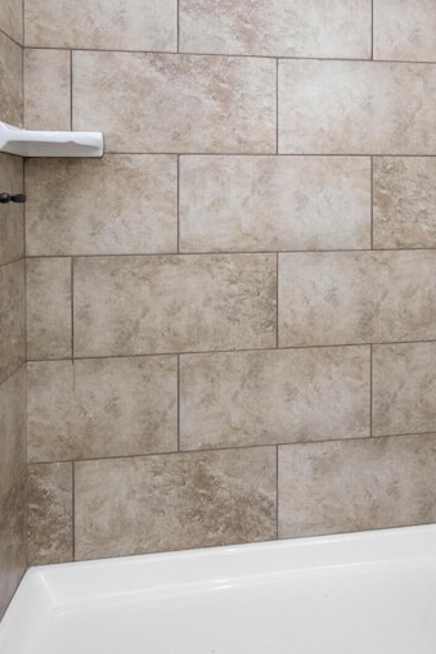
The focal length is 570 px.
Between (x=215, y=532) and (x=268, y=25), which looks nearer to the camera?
(x=268, y=25)

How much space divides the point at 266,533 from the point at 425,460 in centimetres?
52

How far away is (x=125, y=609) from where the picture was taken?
1676 mm

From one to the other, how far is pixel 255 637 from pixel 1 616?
2.03 feet

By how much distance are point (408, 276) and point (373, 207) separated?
233mm

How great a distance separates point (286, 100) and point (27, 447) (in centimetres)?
119

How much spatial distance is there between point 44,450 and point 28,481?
9 centimetres

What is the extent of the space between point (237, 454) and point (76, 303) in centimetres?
62

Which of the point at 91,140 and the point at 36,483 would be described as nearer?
the point at 91,140

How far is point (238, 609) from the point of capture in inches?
64.7

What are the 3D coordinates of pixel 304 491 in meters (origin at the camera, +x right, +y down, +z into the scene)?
(0.26, 0.47, 1.75)

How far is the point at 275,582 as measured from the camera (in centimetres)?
171

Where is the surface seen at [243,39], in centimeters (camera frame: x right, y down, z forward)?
(7, -80, 148)

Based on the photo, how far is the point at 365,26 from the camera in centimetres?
149

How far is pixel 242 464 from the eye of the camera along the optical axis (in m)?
1.72

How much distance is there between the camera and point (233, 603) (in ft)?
5.46

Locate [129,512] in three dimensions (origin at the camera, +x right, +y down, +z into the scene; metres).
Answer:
(-0.23, 0.50, 1.74)

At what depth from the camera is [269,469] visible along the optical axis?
68.2 inches

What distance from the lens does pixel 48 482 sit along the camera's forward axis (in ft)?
5.65

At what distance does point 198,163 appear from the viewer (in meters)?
1.54
